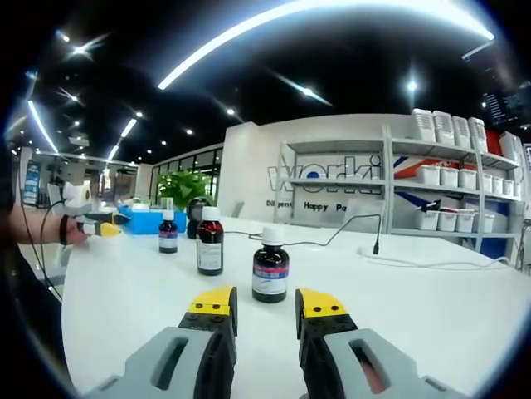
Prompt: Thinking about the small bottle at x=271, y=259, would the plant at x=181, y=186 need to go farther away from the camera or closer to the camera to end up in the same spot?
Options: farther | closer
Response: closer

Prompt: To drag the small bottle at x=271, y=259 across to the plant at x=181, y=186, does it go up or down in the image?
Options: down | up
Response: up

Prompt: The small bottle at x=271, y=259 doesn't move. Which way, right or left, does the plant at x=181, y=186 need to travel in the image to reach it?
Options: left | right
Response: right

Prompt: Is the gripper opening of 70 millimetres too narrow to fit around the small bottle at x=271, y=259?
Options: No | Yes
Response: No

